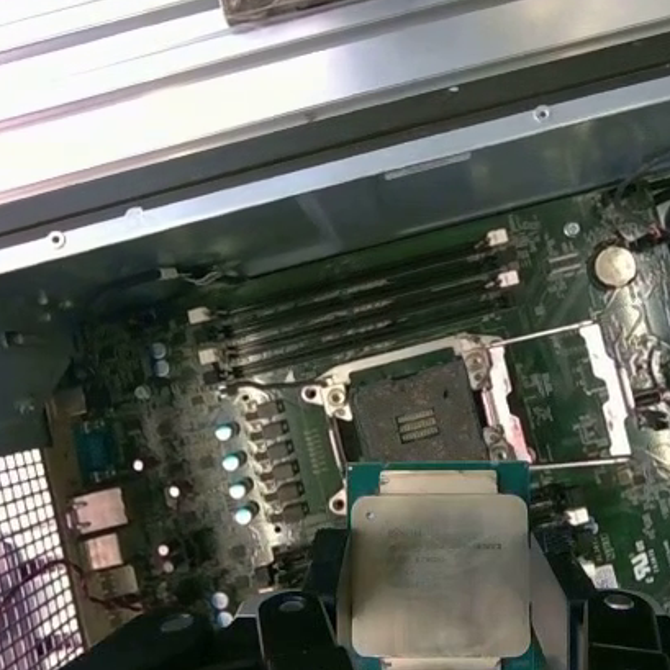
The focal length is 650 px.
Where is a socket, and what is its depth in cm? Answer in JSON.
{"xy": [413, 407], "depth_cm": 31.7}
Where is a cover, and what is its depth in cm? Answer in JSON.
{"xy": [603, 389], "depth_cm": 31.9}
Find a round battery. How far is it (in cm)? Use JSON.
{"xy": [613, 261], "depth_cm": 31.8}
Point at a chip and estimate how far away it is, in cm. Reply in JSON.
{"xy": [438, 570], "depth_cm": 15.7}
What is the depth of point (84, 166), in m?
0.351
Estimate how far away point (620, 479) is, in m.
0.315
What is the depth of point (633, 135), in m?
0.229
